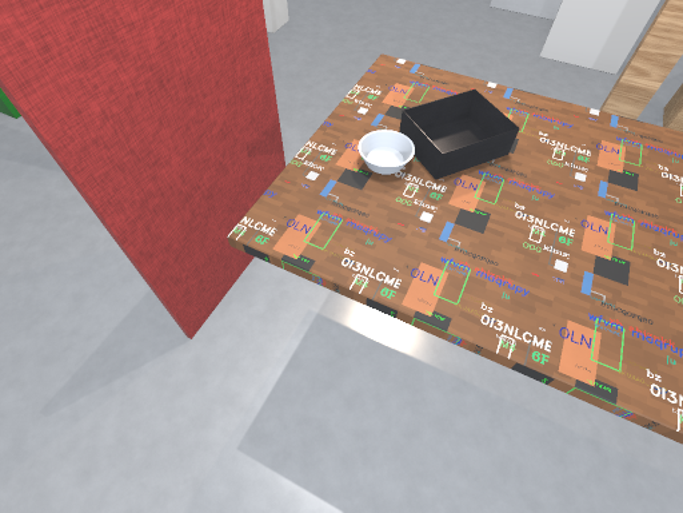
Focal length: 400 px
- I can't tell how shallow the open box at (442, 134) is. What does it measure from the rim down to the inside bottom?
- 59 millimetres
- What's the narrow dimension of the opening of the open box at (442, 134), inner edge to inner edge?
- 134 millimetres
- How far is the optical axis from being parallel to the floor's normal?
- 35°
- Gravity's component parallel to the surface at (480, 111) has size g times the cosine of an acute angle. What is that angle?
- 0°
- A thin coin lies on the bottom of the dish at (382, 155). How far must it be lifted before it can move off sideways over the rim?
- 27 millimetres
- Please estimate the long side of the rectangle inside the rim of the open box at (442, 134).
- 165 millimetres
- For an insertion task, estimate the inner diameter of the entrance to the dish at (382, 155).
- 96 millimetres
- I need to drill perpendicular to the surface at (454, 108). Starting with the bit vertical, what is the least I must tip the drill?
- 90°
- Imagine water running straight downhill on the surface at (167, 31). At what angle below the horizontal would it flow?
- 90°
